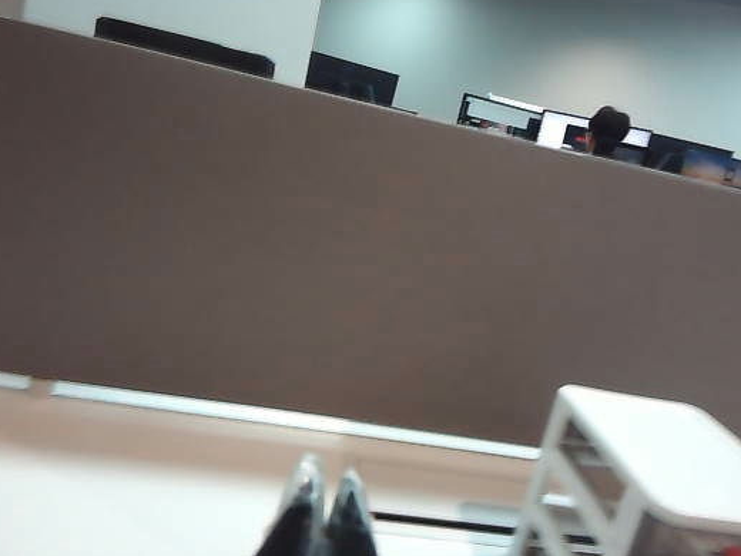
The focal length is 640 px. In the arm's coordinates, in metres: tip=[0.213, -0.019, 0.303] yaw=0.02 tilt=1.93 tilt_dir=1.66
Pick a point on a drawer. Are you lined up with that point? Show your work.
Drawer: pixel (663, 498)
Spot straight below the gripper: below the picture
Error right in the picture ≈ 0.204 m
Error up in the picture ≈ 0.282 m
Picture right, in the arm's axes = (cos(yaw), sin(yaw)) = (cos(0.02), sin(0.02)) = (1.000, 0.020)
Picture up, in the arm's axes = (-sin(yaw), cos(yaw)) = (-0.020, 1.000)
Move = error right · picture right + error up · picture up = 0.204 · (1.000, 0.020) + 0.282 · (-0.020, 1.000) = (0.198, 0.286) m
New position = tip + move = (0.213, -0.019) + (0.198, 0.286) = (0.411, 0.267) m
Length of the move = √(0.198² + 0.286²) = 0.348 m
Lined up (within 0.02 m)? 0.348 ≥ 0.02, so no
